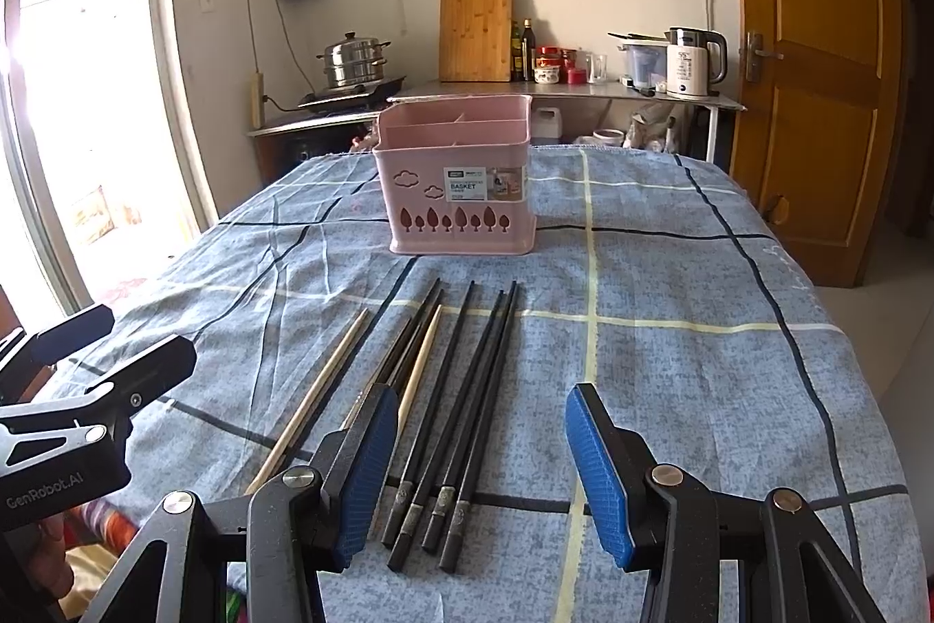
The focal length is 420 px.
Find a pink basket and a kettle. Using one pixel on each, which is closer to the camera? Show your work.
Pink basket: pixel (452, 160), depth ≈ 36.7 cm
Kettle: pixel (689, 76), depth ≈ 108.6 cm
Depths: 36.7 < 108.6
Answer: pink basket
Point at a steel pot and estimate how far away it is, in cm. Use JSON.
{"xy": [357, 60], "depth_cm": 141.5}
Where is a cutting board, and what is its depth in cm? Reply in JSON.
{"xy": [475, 14], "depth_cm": 147.0}
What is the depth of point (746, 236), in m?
0.39
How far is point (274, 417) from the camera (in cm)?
25.1
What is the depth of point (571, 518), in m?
0.18
